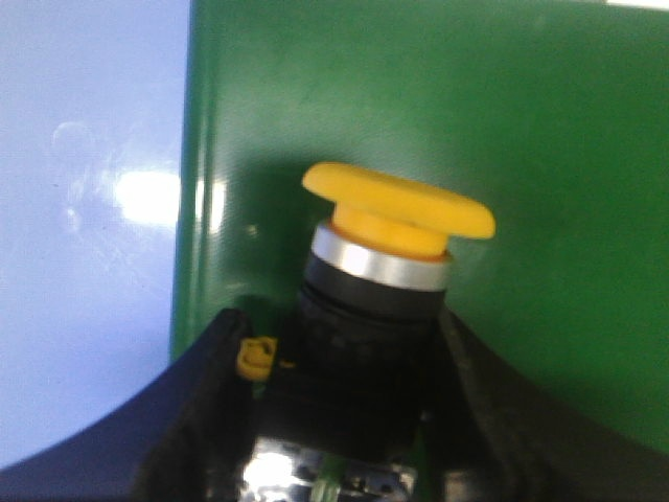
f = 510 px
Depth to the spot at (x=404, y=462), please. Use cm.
Close to 10.6 centimeters.

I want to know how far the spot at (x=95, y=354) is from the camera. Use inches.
The camera is 7.7 inches from the spot at (x=95, y=354).

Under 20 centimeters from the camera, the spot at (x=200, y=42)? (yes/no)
Yes.

